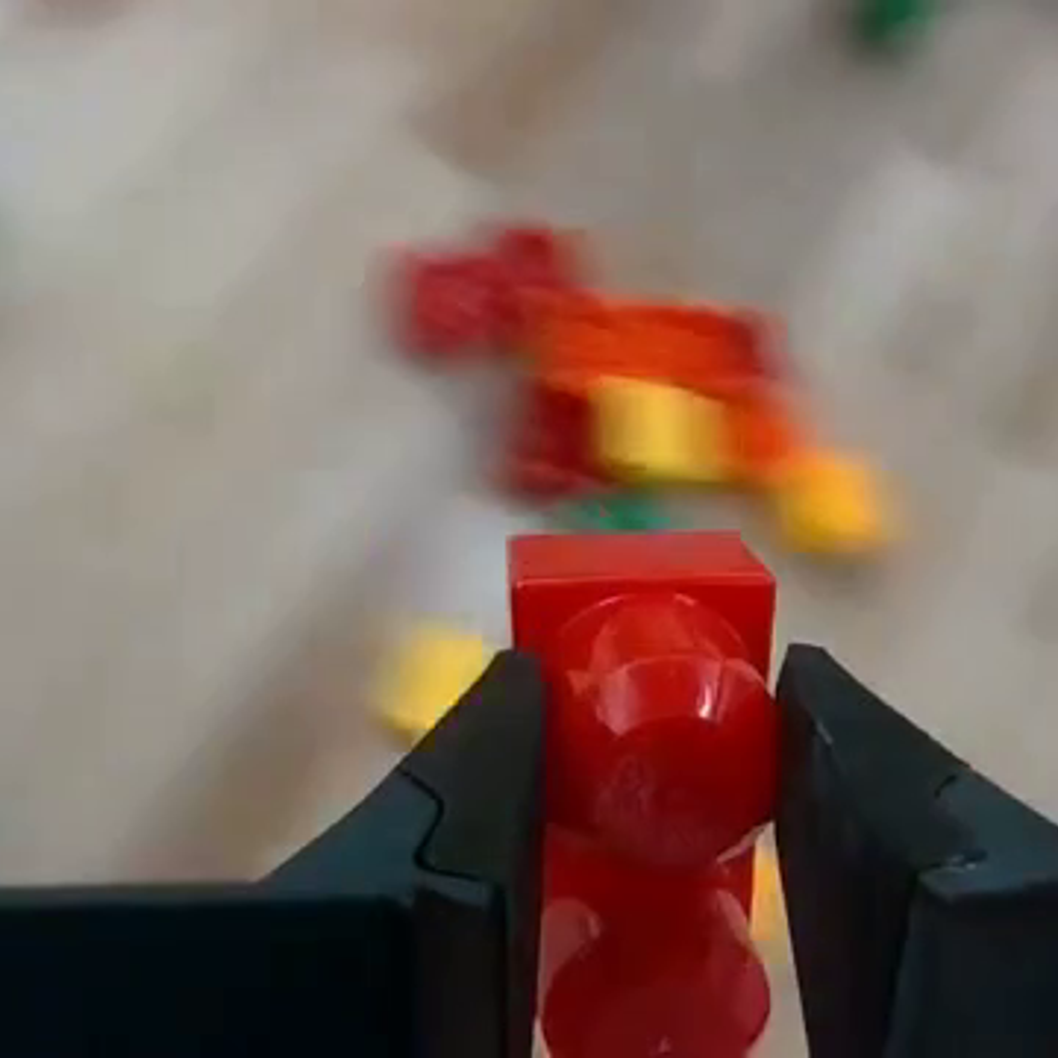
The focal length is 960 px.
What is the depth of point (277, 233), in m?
0.318
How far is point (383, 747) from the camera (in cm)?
29.5
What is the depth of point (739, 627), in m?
0.110
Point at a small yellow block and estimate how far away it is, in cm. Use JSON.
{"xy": [659, 424], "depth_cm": 31.7}
